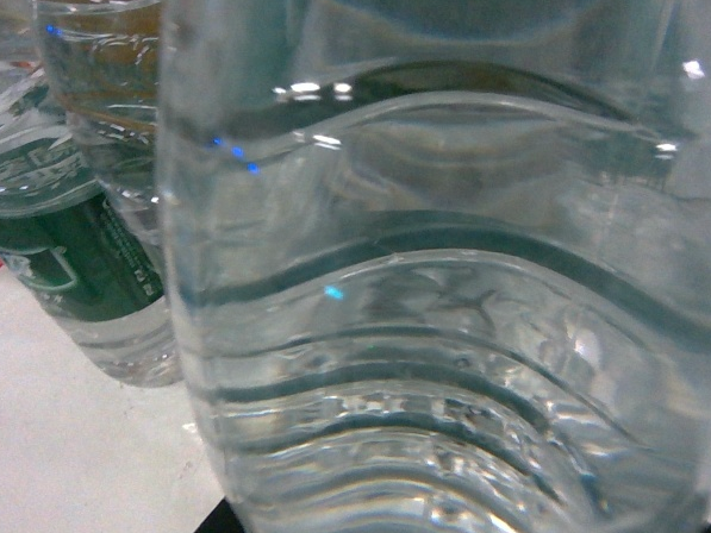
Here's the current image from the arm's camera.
The actual distance between pixel (78, 198) and pixel (141, 509) is close to 131 mm.
Of pixel (19, 248) and pixel (141, 509), the more distant from the viewpoint is pixel (141, 509).
The camera's distance to pixel (78, 198) comes out to 147 mm.
